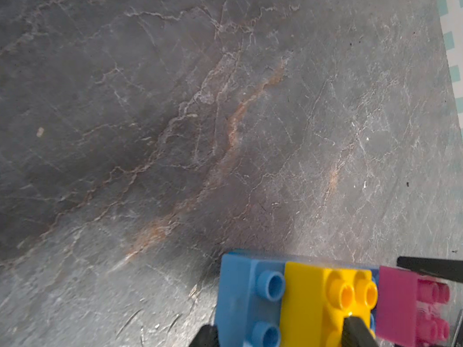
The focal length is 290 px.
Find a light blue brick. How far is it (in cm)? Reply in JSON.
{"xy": [247, 319], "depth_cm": 9.8}
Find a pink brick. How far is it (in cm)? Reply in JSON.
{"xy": [411, 295], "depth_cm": 13.7}
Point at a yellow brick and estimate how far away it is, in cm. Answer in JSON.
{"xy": [326, 295], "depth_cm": 9.8}
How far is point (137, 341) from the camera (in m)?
0.145
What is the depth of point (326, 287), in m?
0.099
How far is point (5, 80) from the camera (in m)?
0.118
